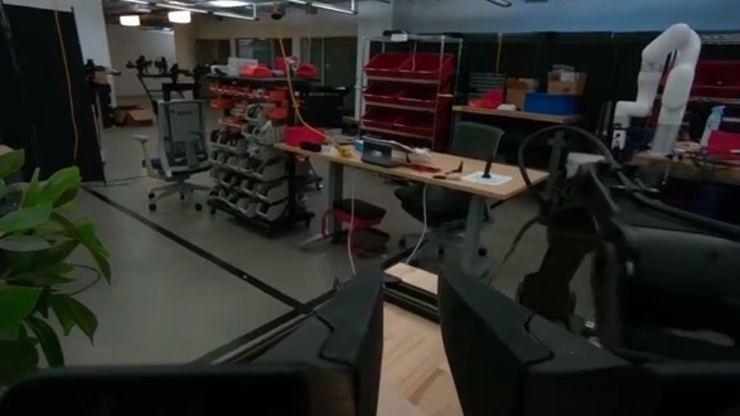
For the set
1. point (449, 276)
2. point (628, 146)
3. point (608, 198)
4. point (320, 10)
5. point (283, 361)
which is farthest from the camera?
point (320, 10)

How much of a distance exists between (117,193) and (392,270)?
4039 mm

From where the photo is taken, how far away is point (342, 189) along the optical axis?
10.904 feet

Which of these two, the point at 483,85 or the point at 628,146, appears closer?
the point at 628,146

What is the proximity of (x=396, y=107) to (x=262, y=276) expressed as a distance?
10.855 ft

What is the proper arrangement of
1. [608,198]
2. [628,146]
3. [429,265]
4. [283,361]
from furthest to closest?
[429,265] → [628,146] → [608,198] → [283,361]

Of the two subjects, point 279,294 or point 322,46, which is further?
point 322,46

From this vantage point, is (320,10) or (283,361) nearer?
(283,361)

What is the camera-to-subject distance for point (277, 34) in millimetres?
5446

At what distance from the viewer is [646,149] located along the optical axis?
204.0cm

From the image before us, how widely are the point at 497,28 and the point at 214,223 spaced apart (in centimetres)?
416.5

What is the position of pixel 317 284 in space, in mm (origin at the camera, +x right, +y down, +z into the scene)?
(-346, 499, 2670)

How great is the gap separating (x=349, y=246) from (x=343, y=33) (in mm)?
3684

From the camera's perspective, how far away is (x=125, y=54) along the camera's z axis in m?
4.943

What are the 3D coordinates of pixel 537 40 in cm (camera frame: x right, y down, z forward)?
(205.0, -204.4, 496.4)

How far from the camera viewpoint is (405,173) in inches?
94.99

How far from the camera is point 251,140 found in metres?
3.215

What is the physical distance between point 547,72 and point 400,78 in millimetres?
1788

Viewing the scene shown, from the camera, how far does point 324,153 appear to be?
2805 mm

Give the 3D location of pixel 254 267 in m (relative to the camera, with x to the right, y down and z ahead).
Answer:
(-0.802, 0.414, 2.828)

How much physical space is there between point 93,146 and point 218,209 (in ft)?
4.118

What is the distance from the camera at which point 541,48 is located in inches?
194.99

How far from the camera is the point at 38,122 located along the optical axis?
11.003ft
